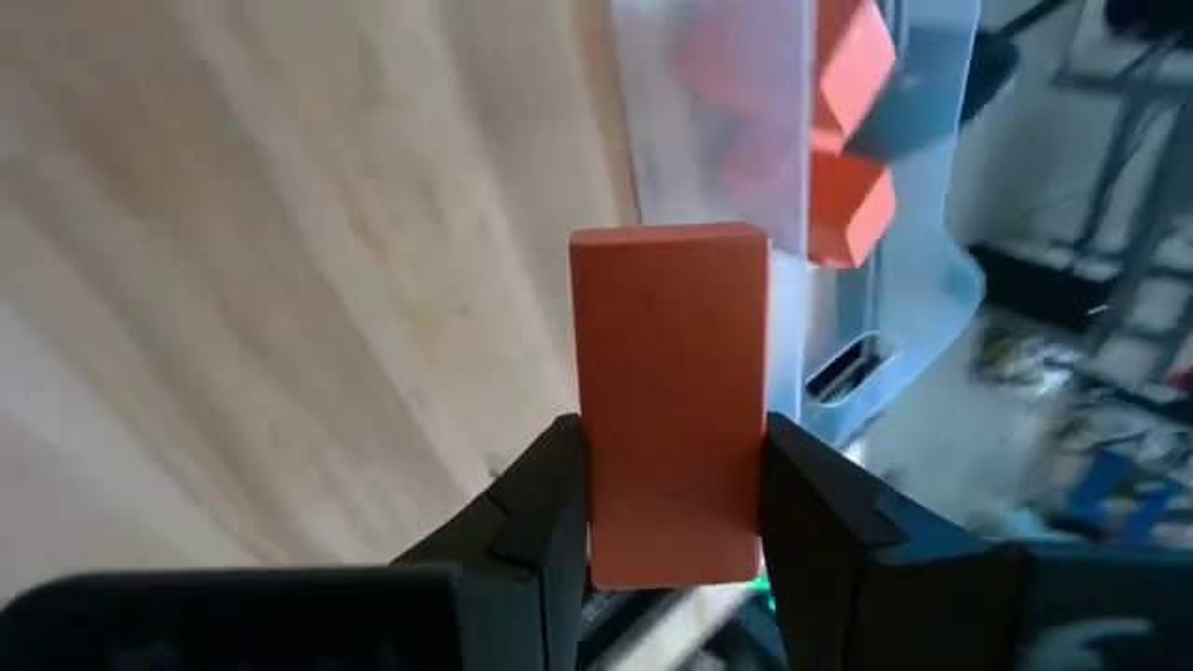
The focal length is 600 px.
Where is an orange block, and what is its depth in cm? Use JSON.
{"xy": [668, 280], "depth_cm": 8.6}
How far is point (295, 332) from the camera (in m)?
0.173
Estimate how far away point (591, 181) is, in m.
0.219
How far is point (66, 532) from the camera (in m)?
0.156
